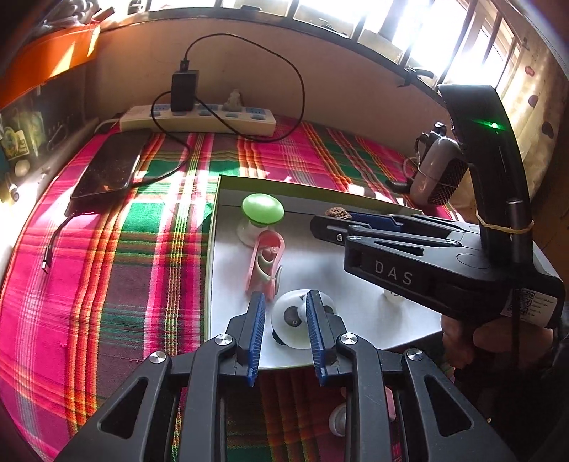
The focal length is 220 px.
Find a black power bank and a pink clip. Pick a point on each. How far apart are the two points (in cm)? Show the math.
Black power bank: at (105, 182), depth ≈ 16.1 cm
Pink clip: at (269, 246), depth ≈ 16.0 cm
Gap in the image plane ≈ 18.2 cm
Depth gap = 16.1 − 16.0 = 0.1 cm
Total distance = √(gap in the image plane² + depth gap²) = √(18.2² + 0.1²) = 18.2 cm
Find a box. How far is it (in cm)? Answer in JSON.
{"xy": [313, 263], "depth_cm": 18.4}
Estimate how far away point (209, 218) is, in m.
0.186
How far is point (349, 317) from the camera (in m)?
0.161
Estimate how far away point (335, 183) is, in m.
0.282
